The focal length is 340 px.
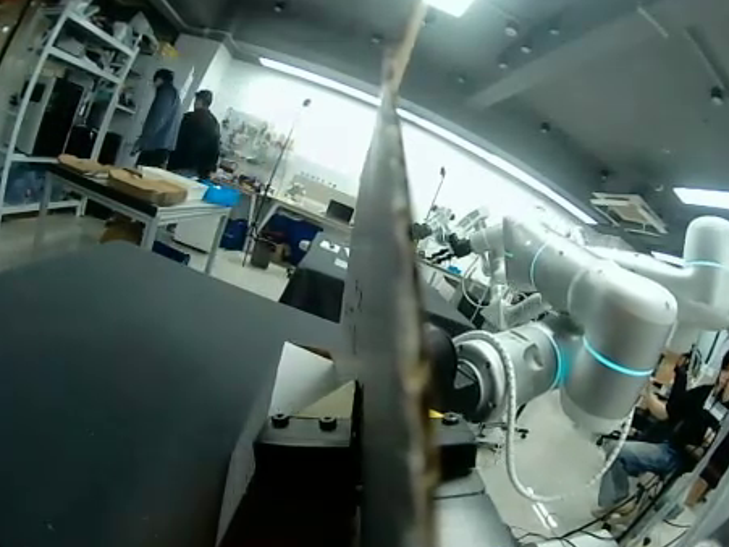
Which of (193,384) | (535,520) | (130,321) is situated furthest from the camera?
(535,520)

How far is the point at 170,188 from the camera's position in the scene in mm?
1251

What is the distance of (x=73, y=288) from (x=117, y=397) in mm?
243

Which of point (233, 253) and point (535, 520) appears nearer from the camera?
point (535, 520)

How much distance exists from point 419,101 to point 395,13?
130.4cm

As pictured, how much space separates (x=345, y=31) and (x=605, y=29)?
3292mm

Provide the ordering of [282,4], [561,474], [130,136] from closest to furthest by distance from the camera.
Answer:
1. [561,474]
2. [130,136]
3. [282,4]

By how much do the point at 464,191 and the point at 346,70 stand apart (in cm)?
244.7

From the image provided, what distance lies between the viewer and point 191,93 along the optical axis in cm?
343.1

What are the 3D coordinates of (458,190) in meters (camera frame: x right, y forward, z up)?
(1.396, 4.828, 1.235)

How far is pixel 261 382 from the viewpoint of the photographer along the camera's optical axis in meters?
0.41

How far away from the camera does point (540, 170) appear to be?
4436mm

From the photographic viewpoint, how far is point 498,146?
14.079 feet

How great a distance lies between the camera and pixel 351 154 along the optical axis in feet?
14.98

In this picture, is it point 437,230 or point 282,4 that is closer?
point 437,230

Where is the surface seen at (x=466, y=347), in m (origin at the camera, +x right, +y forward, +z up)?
(0.109, 0.348, -0.079)

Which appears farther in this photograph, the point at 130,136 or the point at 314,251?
the point at 130,136

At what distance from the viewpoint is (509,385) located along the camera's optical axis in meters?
0.32

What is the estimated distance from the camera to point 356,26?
3.46 m

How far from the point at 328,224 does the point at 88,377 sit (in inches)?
162.32

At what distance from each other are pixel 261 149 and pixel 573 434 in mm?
4953

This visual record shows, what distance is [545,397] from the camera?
302.0 cm

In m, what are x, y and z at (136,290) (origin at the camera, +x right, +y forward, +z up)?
(-0.378, 0.473, -0.030)
